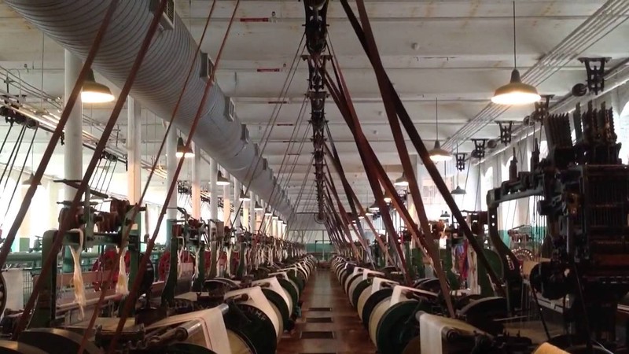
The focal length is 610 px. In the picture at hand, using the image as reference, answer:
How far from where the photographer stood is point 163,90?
6.70 m

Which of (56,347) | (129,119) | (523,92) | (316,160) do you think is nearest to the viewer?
(56,347)

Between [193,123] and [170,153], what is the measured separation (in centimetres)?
1155

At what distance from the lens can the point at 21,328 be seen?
8.16 feet

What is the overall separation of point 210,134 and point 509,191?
254 inches

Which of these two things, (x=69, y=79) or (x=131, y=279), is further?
(x=69, y=79)

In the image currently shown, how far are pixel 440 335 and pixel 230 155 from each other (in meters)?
8.72

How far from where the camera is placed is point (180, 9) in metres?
8.57

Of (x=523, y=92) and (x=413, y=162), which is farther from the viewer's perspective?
(x=413, y=162)

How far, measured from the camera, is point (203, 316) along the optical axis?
3.81 m

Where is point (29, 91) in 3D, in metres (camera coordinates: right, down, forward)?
(-5.64, -1.69, 12.02)

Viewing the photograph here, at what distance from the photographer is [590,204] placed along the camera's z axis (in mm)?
3033

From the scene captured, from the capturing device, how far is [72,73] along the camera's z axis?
28.6 feet

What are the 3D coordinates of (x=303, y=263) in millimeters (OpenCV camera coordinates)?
(-347, 2647, 18500)

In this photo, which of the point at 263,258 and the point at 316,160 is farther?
the point at 263,258

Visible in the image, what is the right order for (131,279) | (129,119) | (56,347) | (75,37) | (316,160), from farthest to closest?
(129,119) > (316,160) > (131,279) > (75,37) > (56,347)

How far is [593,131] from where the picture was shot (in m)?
3.23

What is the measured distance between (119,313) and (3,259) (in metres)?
4.13

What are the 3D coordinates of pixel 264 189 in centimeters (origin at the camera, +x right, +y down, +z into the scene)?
(-164, 43, 1997)

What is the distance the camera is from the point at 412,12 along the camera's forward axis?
9.02 m

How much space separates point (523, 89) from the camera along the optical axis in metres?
7.87

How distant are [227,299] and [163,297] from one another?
150 centimetres

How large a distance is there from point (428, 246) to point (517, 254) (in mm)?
7500
